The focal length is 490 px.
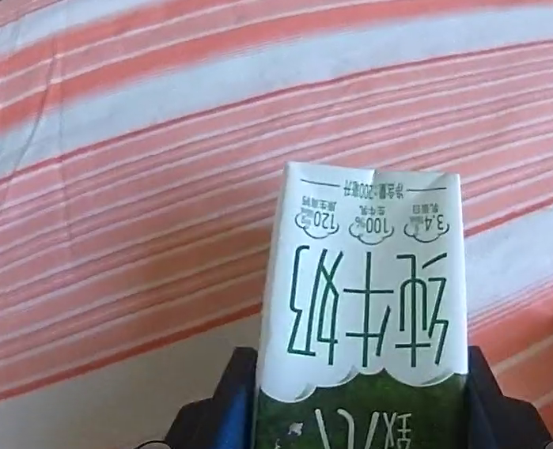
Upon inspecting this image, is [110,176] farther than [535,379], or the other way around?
[110,176]

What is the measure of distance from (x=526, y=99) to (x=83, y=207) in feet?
0.605

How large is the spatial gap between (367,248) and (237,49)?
0.410 feet

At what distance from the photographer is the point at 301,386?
9.7cm

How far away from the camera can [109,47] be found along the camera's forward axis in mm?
202

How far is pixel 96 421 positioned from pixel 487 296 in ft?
0.422

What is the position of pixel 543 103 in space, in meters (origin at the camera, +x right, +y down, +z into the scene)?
(0.116, -0.055, 0.187)

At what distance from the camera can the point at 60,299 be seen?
0.148 meters

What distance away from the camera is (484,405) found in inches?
3.28

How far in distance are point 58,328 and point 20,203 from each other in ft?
0.172

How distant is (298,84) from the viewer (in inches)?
7.43

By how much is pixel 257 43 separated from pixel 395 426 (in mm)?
165

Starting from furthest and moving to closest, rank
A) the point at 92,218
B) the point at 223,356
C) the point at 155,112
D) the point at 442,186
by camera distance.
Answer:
the point at 155,112 → the point at 92,218 → the point at 223,356 → the point at 442,186

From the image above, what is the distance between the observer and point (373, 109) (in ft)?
0.600

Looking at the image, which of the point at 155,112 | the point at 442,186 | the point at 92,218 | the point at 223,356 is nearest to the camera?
the point at 442,186

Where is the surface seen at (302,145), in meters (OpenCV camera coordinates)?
(0.009, -0.028, 0.174)

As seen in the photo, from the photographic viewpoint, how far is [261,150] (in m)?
0.173

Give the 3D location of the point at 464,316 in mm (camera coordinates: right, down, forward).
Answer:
(41, 20, 100)

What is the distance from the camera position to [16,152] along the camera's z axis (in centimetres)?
17.6

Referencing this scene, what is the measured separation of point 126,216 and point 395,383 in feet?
0.351

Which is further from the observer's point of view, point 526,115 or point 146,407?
point 526,115

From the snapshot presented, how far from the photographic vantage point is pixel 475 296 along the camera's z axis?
146 millimetres
